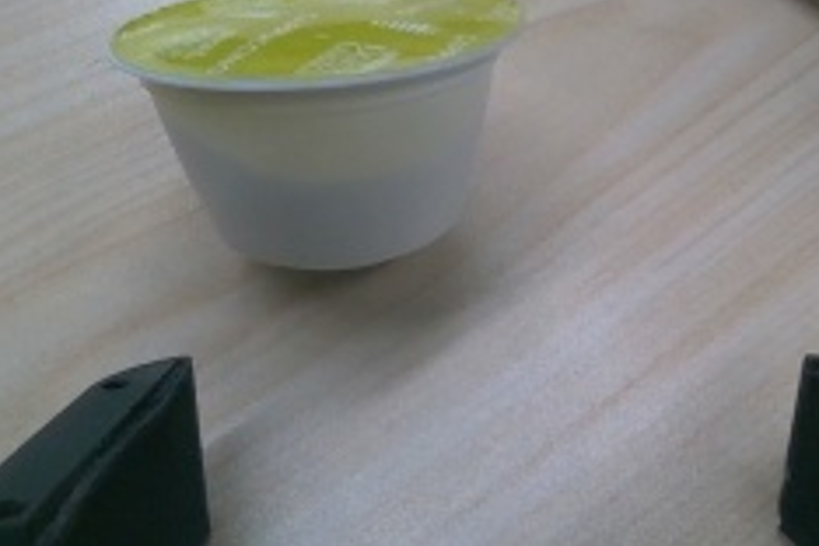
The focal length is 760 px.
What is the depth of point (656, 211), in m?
0.128
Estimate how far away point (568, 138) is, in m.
0.136
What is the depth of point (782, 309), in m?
0.119
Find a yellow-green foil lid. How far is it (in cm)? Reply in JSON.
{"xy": [299, 33], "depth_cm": 9.4}
